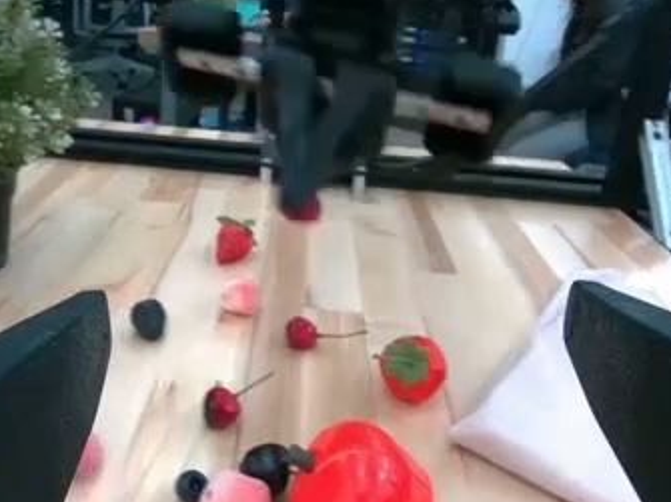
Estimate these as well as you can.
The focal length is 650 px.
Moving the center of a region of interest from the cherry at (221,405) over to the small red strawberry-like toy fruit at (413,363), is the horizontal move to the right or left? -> Right
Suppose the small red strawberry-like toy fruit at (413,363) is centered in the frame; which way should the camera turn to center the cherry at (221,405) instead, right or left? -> Left
